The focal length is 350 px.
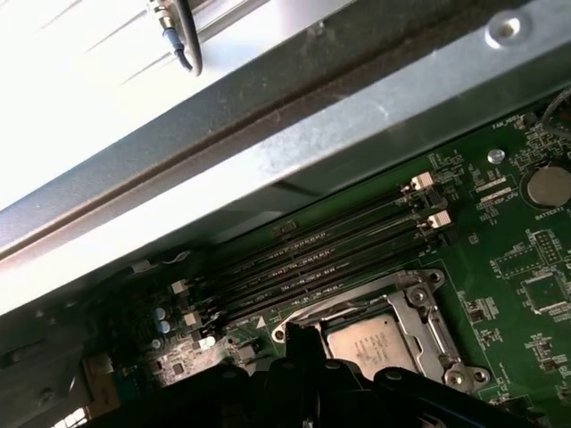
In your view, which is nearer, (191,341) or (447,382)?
(447,382)

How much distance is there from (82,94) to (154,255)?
0.563ft

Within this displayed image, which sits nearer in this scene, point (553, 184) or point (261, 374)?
point (261, 374)

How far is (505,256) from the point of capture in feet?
0.596

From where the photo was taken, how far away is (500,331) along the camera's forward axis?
0.599 ft

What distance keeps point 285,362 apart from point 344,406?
3.2 cm

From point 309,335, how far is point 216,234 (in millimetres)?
103

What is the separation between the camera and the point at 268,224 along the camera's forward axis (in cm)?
21.6

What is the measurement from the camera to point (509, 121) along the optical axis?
0.180 m

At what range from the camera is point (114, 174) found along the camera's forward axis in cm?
6.1

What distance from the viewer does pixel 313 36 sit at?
5.2 centimetres

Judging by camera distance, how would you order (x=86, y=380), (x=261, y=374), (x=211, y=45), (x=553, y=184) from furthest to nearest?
(x=211, y=45) → (x=86, y=380) → (x=553, y=184) → (x=261, y=374)

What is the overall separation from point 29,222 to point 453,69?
3.04 inches

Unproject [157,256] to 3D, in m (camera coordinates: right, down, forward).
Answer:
(-0.070, 0.020, 0.196)

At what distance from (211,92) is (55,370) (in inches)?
7.38

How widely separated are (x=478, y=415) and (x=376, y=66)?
0.082m

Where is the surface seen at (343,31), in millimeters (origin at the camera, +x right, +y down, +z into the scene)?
(9, -27, 51)

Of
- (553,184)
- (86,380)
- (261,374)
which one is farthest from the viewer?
(86,380)

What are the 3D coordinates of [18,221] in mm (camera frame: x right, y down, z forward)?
(-51, 0, 67)

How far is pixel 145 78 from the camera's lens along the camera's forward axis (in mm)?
260

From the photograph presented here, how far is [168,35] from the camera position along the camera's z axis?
0.790 ft

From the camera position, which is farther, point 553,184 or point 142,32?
point 142,32

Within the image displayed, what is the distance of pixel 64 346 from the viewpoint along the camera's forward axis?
7.20 inches
